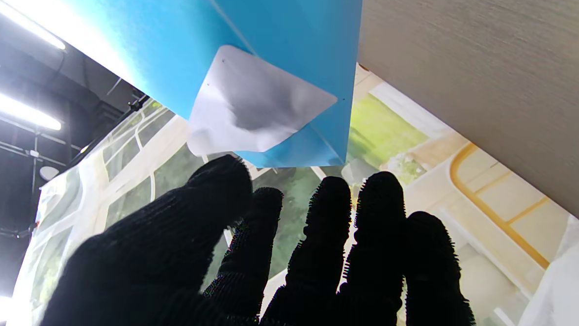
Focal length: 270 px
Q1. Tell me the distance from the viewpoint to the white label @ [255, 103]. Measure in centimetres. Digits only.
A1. 9.7

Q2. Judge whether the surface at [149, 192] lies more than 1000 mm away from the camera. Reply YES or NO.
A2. NO

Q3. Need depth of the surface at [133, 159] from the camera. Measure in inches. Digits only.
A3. 29.4

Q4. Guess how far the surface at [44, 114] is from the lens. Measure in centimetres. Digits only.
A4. 274.4

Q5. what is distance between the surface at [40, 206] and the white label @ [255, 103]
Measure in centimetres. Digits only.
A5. 110.6

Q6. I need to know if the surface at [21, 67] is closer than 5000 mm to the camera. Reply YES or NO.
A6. YES

